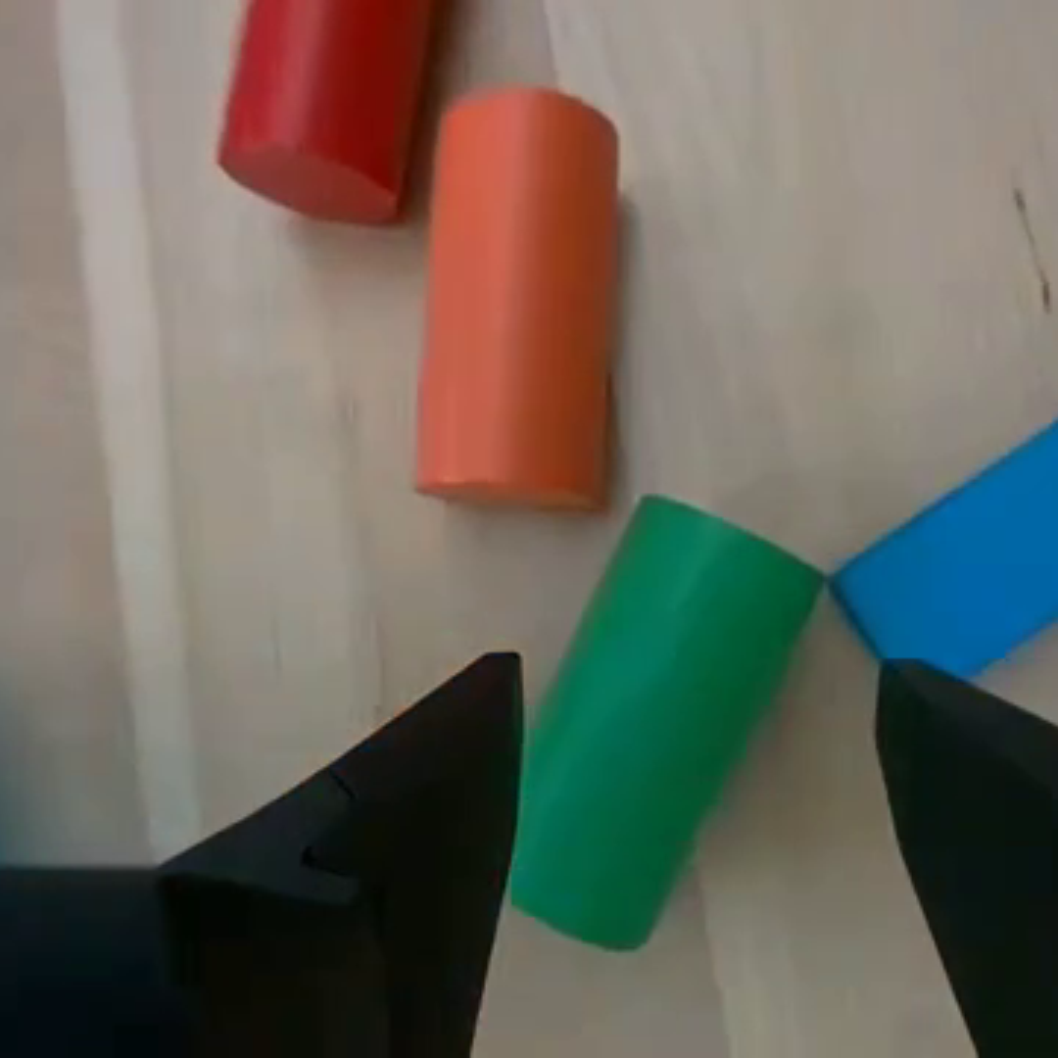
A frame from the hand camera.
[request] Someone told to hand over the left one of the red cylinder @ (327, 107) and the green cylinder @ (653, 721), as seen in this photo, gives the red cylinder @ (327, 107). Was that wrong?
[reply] no
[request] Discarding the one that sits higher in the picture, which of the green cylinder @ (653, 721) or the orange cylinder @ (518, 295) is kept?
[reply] the green cylinder
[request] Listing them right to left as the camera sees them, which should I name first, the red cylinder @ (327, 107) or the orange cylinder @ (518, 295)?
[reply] the orange cylinder
